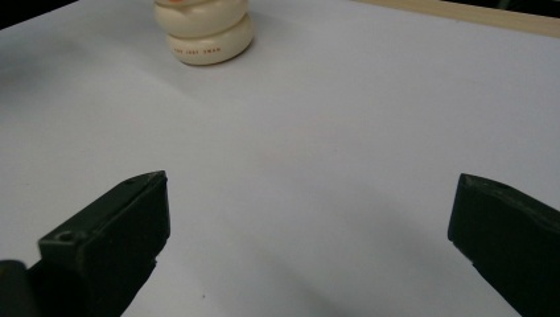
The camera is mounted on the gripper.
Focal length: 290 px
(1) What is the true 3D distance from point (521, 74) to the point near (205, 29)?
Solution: 30 cm
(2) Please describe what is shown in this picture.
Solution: The picture shows the two dark jaws of an open gripper over a pale, flat surface, with a cream-coloured, ridged object partly visible near the top edge.
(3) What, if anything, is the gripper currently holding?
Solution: Nothing
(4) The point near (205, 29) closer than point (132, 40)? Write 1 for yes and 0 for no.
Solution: 1
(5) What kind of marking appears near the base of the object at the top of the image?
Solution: Small reddish-brown lettering
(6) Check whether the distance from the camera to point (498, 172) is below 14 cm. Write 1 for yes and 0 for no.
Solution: 0
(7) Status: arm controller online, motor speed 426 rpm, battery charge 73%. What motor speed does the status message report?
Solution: 426 rpm
